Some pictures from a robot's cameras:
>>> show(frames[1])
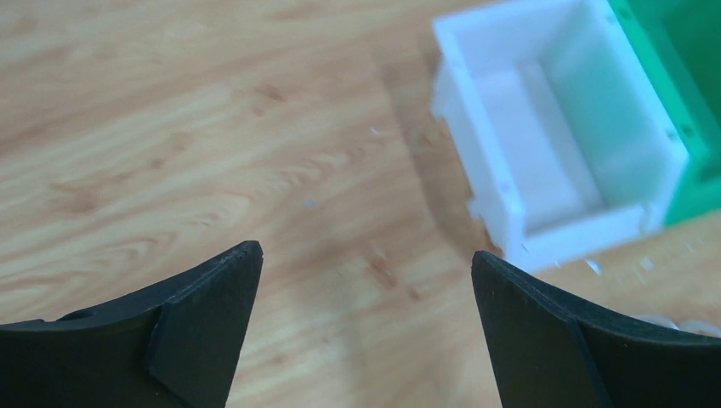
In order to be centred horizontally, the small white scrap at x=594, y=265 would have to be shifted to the left.
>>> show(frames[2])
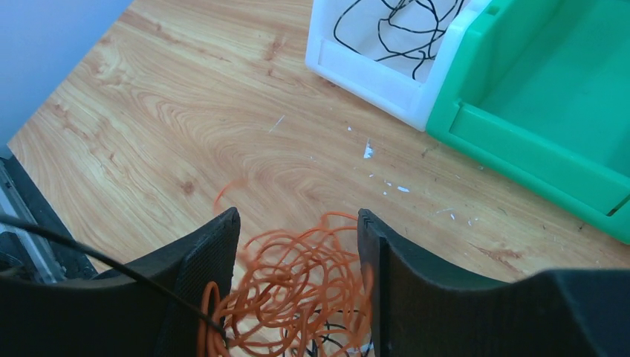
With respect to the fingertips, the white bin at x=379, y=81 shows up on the right side of the frame.
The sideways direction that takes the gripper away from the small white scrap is left.
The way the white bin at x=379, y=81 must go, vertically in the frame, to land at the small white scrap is down.
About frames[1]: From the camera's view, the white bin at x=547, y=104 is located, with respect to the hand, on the right.
